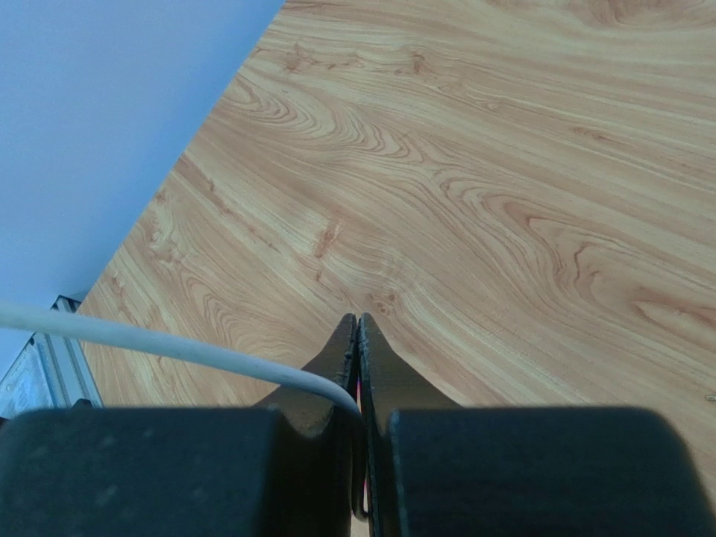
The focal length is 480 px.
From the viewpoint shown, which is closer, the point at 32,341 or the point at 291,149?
the point at 291,149

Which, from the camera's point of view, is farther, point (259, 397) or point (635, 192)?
point (259, 397)

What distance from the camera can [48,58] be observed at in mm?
537

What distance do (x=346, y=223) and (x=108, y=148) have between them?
1.269ft

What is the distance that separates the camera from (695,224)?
0.26 m

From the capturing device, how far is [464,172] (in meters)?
0.36

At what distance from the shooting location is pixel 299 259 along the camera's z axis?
0.42m

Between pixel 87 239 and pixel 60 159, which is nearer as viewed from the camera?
pixel 60 159

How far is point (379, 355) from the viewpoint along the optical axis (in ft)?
0.35

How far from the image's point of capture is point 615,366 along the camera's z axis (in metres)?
0.25

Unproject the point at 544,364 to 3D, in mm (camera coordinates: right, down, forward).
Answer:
(107, 55, 273)

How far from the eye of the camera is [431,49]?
0.43 m

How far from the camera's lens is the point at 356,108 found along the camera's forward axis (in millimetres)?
456

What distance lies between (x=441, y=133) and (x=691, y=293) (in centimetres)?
21.2

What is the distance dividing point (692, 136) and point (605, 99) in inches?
2.38

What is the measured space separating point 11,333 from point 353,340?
729mm

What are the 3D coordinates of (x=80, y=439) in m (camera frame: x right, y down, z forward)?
(-0.019, 0.012, 0.033)
